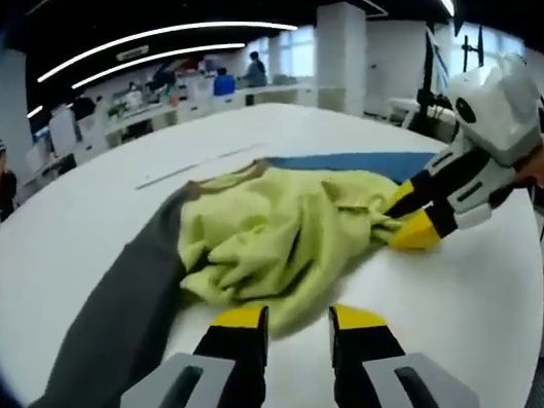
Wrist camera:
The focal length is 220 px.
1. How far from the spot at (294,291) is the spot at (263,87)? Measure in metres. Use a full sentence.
From the spot at (263,87) to the spot at (294,291) it is 3.210 metres.
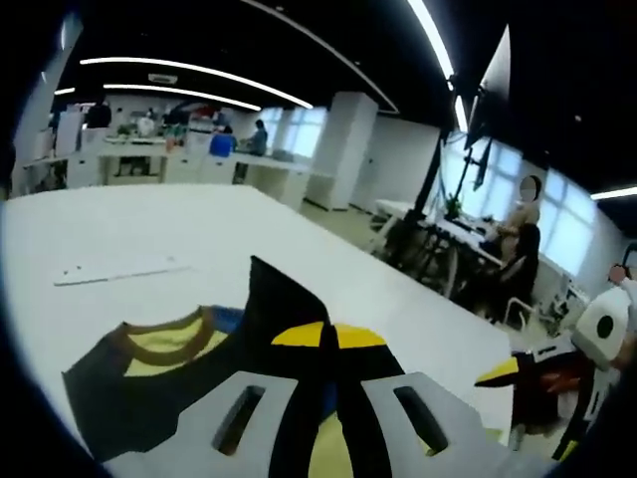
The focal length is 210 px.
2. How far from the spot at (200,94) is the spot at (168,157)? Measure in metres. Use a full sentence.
From the spot at (168,157) to the spot at (200,94) it is 3.804 metres.
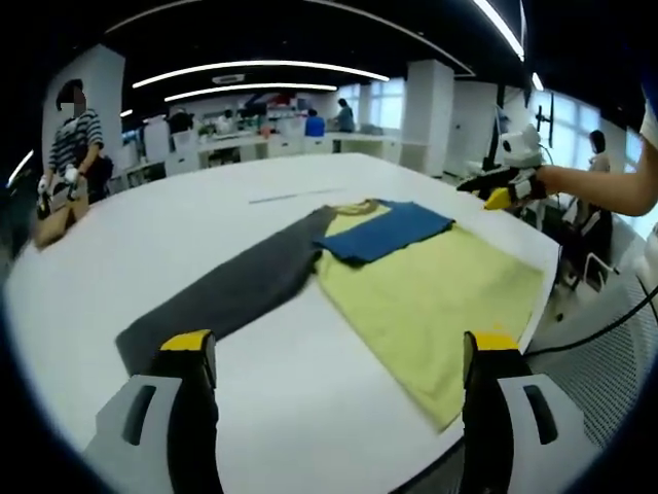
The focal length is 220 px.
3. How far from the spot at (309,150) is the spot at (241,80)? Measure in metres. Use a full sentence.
From the spot at (241,80) to the spot at (309,150) it is 3.922 metres.
